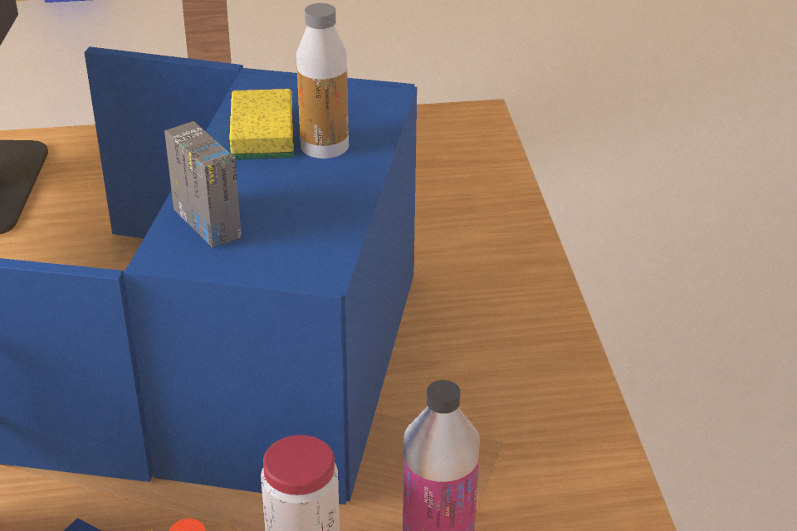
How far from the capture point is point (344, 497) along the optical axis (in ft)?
4.269

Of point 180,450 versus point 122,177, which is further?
point 122,177

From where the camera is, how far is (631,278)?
2.924 m

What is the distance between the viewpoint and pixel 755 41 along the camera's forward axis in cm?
384.3

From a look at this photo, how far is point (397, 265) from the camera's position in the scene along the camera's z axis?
145.6 centimetres

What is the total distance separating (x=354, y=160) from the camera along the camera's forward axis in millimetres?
1330

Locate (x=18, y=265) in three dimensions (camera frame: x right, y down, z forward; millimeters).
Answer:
(-345, 0, 1185)

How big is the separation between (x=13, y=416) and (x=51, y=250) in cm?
39.1

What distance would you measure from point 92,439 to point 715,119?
252.9 cm

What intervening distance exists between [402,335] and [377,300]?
0.186 metres

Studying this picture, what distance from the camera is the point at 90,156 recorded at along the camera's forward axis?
1.826 metres

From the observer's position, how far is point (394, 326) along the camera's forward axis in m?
1.493

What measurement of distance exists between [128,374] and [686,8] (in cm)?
313.2

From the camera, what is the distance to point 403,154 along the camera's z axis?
4.629ft

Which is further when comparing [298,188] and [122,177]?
[122,177]

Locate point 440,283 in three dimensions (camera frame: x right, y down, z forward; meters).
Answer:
(0.051, 0.022, 1.599)

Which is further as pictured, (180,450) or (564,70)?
(564,70)
